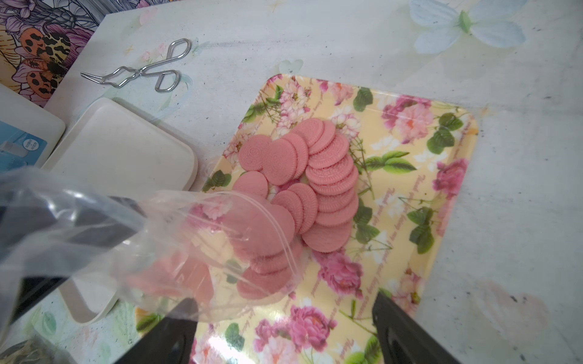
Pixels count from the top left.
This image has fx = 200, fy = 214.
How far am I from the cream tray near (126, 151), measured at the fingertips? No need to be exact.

Around 346 mm.

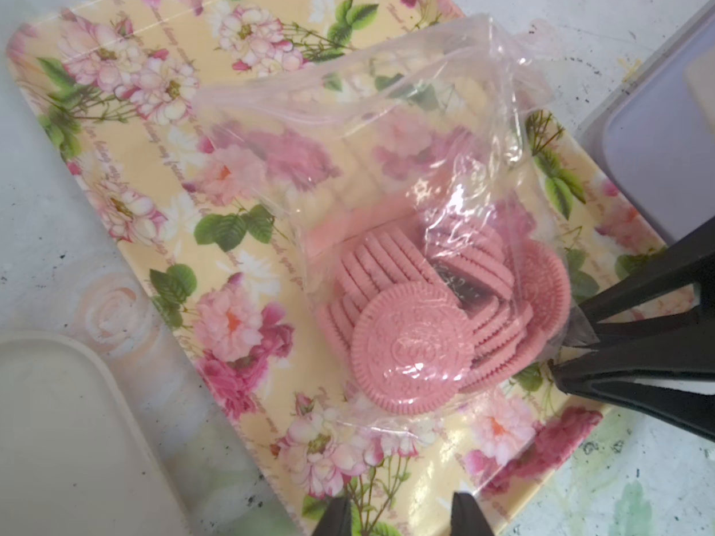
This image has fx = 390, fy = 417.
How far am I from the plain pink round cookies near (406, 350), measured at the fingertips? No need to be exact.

Around 51 mm.

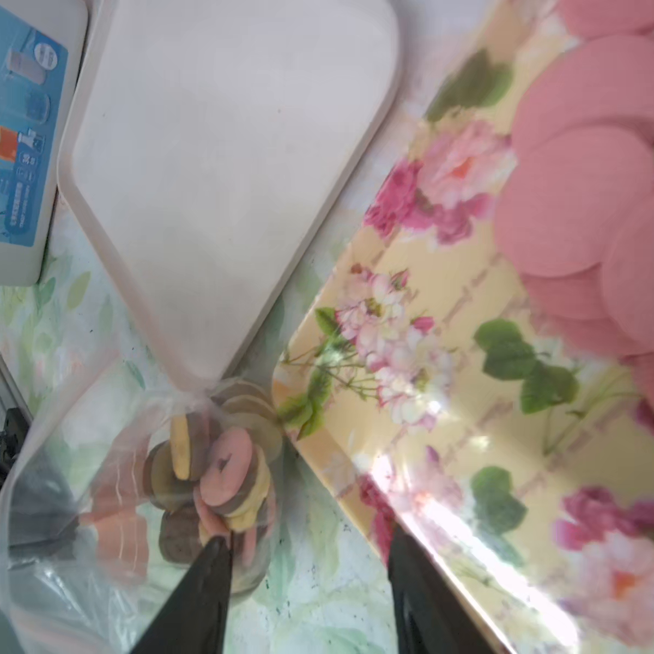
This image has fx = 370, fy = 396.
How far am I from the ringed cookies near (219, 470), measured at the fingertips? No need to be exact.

Around 67 mm.

